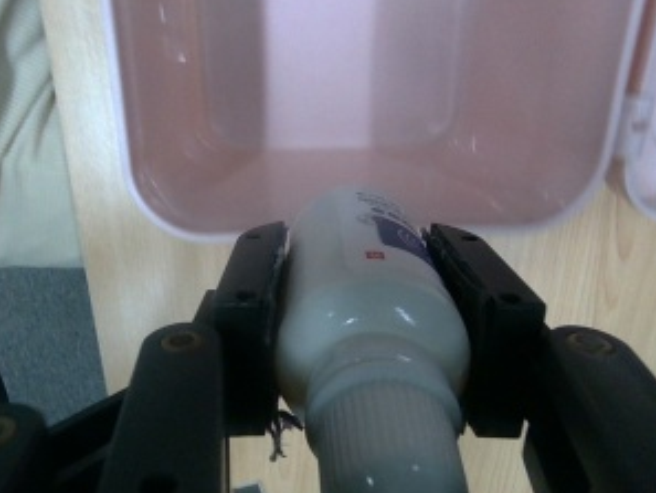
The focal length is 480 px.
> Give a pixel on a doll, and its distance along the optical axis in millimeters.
I can't find the doll in this picture.
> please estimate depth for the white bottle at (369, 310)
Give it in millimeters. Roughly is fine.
Around 71 millimetres.
